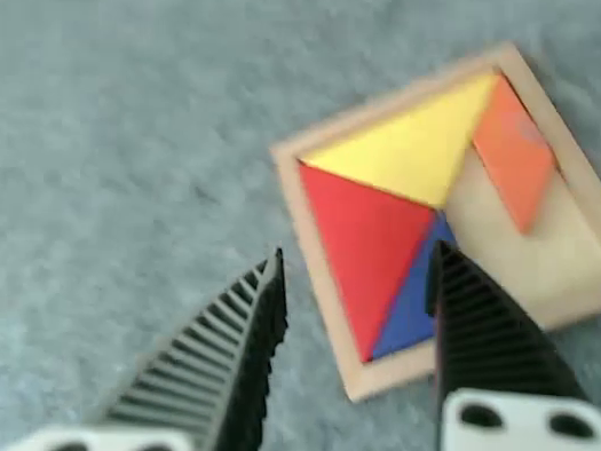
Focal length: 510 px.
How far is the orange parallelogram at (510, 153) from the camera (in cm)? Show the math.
Real span ≈ 2.6 cm
Edge pixels: (485, 167), (543, 137)
Span in the image = √((543 - 485)² + (167 - 137)²) = 65 px
Depth = focal length × real span / span in the image = 510 × 2.6 / 65 = 20.4 cm
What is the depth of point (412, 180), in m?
0.221
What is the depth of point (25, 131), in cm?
31.6
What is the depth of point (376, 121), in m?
0.239
